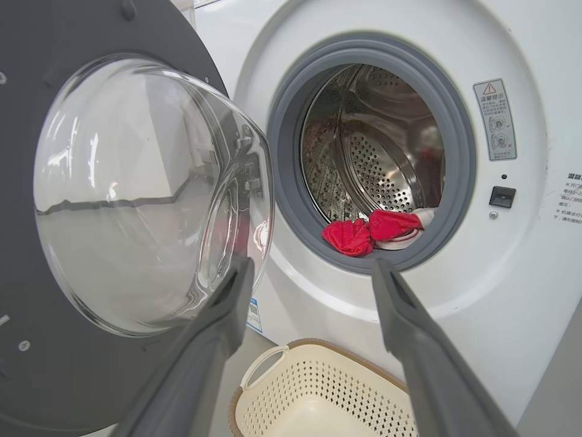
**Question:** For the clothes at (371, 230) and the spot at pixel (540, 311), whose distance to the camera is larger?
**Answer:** the clothes at (371, 230)

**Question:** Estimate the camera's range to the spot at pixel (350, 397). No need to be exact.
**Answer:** 53 centimeters

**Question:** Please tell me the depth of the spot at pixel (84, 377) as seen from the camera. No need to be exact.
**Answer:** 24 centimeters

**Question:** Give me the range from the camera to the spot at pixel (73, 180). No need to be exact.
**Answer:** 22 centimeters

